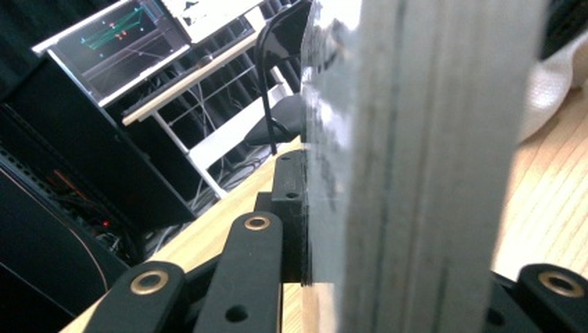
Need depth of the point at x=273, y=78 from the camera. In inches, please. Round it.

About 76in.

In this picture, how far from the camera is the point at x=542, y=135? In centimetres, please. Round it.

About 25cm.

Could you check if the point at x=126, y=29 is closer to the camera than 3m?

Yes.

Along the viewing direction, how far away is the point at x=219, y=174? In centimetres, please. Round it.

About 214cm.

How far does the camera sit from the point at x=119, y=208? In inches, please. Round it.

About 73in.

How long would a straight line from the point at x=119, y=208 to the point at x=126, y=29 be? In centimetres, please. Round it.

About 104cm.

